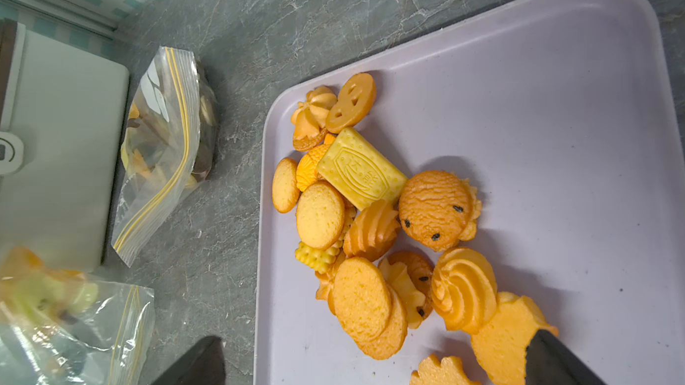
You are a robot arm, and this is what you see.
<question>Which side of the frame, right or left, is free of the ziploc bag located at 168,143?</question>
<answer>right</answer>
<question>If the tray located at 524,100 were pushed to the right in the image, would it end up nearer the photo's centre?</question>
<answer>no</answer>
